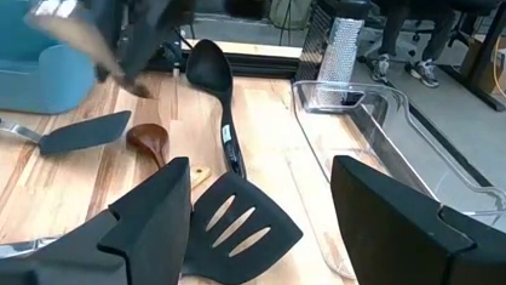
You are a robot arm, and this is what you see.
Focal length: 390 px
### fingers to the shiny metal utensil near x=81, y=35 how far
About 0.141 meters.

